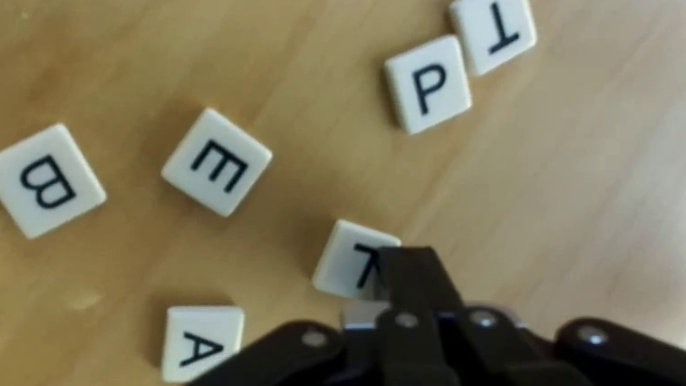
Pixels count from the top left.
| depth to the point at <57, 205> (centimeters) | 13.4 |
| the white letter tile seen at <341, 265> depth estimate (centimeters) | 17.0 |
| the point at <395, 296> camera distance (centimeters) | 14.1 |
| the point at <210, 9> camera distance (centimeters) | 14.0 |
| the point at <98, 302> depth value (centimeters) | 14.9 |
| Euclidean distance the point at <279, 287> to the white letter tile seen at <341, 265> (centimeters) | 1.7 |
